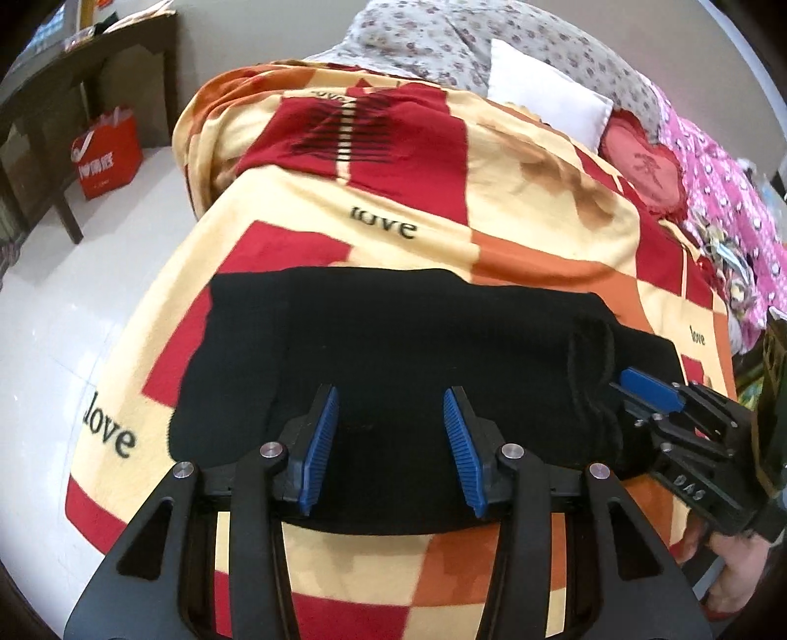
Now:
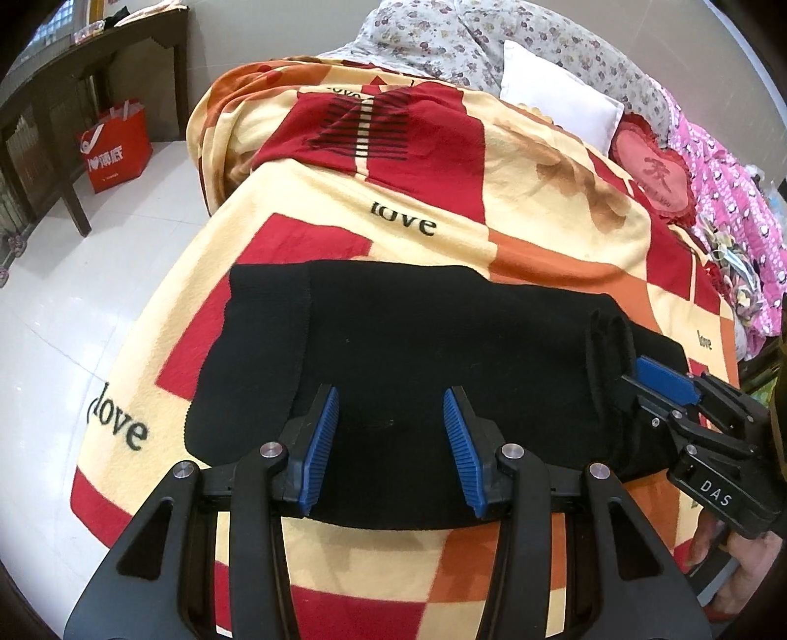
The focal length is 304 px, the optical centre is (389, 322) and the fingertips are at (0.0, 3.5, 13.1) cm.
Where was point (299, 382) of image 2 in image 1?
[278, 388]
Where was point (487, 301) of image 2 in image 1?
[470, 302]
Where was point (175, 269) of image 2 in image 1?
[159, 279]
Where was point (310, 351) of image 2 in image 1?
[288, 359]
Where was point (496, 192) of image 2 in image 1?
[479, 192]
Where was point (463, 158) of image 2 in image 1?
[446, 159]
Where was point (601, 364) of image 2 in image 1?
[584, 366]
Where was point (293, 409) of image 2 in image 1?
[271, 416]
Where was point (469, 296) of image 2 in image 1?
[451, 298]
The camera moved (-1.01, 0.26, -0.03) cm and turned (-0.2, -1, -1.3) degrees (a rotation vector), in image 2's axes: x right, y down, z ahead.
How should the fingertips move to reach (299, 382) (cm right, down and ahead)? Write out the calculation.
Match in image 1: (278, 388)
Lens distortion: too large to triangulate
Estimated depth ≈ 13.7 cm
Right of the camera ≈ -4.3 cm
Down from the camera ≈ 2.8 cm
Offset = (right, down, depth) - fingertips = (-4.3, 2.8, 13.7) - (0.0, 3.5, 13.1) = (-4.3, -0.7, 0.6) cm
Between the fingers? maybe
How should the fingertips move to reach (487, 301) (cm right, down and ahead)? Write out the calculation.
Match in image 1: (470, 302)
Lens distortion: too large to triangulate
Estimated depth ≈ 17.7 cm
Right of the camera ≈ 5.9 cm
Down from the camera ≈ -1.3 cm
Offset = (right, down, depth) - fingertips = (5.9, -1.3, 17.7) - (0.0, 3.5, 13.1) = (5.9, -4.8, 4.6) cm
Between the fingers? no
